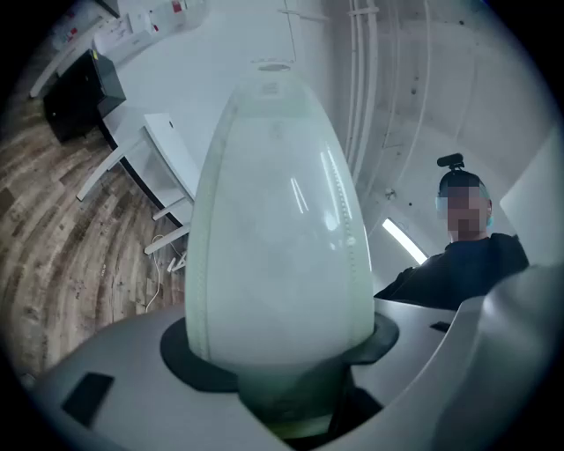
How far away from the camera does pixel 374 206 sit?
2.203m

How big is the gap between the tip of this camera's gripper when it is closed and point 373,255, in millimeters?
3027

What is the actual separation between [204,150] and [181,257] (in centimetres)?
129.1

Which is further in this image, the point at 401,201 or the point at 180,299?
the point at 401,201

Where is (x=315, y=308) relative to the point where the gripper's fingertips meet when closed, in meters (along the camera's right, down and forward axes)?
(0.009, -0.012, -0.050)

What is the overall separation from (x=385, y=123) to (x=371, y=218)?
5.555 feet

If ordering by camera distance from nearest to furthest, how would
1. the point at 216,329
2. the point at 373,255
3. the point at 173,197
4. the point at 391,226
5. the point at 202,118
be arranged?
the point at 216,329
the point at 202,118
the point at 173,197
the point at 391,226
the point at 373,255

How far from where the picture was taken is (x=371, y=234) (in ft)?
7.909

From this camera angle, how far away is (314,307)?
0.198 ft

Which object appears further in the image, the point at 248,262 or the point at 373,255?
the point at 373,255

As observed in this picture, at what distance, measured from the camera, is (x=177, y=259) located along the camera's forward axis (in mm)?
1389

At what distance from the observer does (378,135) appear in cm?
147.1

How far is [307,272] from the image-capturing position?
0.216ft

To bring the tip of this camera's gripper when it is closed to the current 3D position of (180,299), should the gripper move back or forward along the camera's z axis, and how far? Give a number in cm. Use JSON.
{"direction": "forward", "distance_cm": 96.8}

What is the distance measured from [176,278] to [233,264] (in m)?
1.704

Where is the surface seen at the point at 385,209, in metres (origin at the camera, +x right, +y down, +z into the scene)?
(1.812, -0.306, 1.963)

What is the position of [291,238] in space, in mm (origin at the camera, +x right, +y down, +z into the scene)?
(5, 6, 70)

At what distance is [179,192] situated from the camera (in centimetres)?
139.9

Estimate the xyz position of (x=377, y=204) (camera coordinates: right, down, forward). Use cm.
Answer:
(176.0, -40.2, 211.2)

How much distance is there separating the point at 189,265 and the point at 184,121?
1624 mm

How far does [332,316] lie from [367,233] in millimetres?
3011

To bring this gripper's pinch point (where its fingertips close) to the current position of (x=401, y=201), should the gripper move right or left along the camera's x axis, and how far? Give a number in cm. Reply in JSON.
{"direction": "right", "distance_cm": 183.1}

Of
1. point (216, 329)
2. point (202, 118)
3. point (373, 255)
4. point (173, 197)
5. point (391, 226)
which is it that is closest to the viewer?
point (216, 329)

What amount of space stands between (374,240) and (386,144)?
1.750 m

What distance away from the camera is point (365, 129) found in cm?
125.0

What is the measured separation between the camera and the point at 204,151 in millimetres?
1234

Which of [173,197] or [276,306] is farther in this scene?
[173,197]
